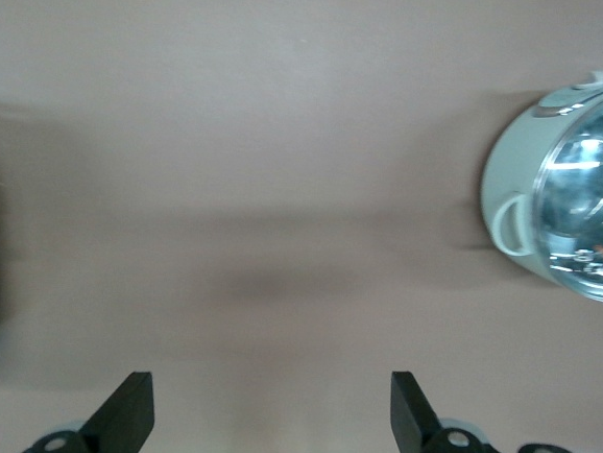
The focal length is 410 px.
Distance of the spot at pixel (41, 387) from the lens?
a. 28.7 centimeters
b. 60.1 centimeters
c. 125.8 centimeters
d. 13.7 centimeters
b. 60.1 centimeters
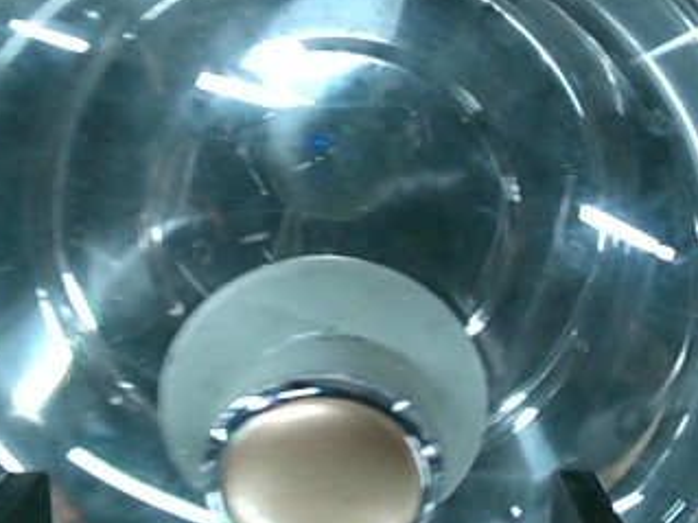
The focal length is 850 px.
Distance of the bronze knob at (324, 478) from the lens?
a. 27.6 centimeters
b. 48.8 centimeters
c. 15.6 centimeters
c. 15.6 centimeters
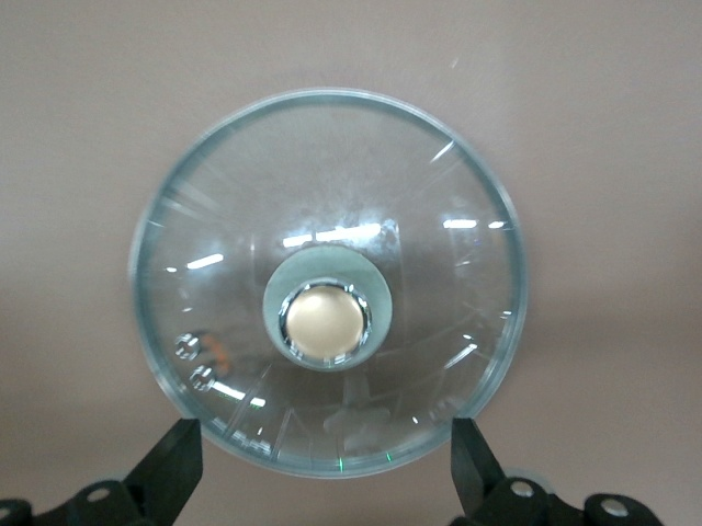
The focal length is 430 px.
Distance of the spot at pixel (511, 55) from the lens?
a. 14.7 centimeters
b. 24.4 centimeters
b. 24.4 centimeters
